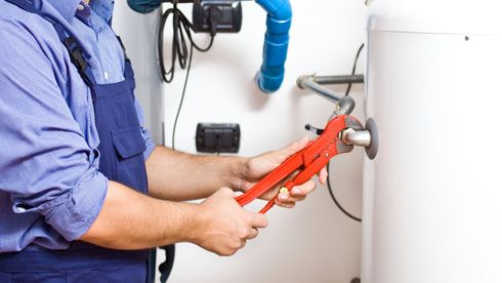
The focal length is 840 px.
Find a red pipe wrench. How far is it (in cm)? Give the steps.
Pixel: (305, 161)
Opposite edges: (241, 205), (359, 121)
Size in the image = sqrt((359 - 241)**2 + (205 - 121)**2) = 145 px
Real size ~ 23.6 cm
Distance = focal length * real size / size in the image = 840 * 23.6 / 145 = 136.7 cm
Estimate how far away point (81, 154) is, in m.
1.246
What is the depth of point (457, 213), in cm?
115.4
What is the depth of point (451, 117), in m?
1.134
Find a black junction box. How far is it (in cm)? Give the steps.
Pixel: (217, 137)
Opposite edges: (196, 137), (240, 137)
Size in the image = 240 - 196 = 44 px
Real size ~ 10.1 cm
Distance = focal length * real size / size in the image = 840 * 10.1 / 44 = 192.8 cm
